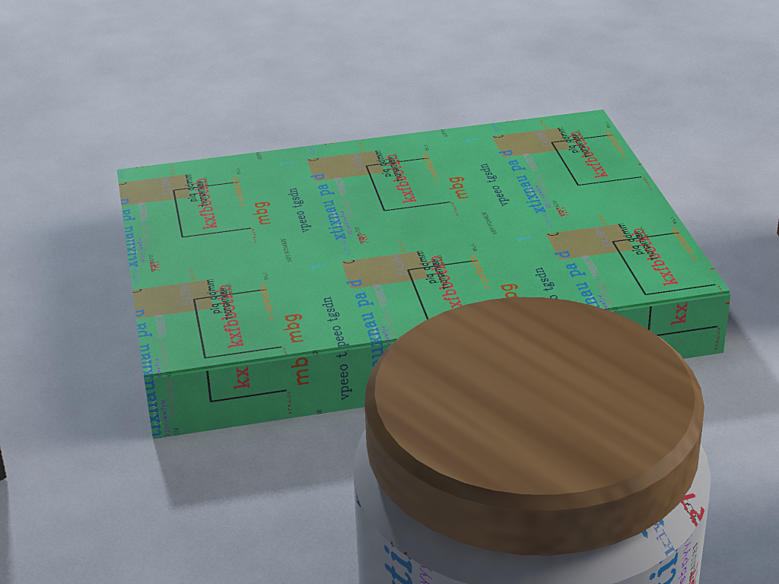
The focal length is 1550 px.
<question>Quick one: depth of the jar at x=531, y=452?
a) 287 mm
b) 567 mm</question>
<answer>a</answer>
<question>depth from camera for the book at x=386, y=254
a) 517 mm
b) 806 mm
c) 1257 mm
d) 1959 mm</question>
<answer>a</answer>
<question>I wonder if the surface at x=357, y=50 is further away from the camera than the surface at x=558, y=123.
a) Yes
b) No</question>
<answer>a</answer>
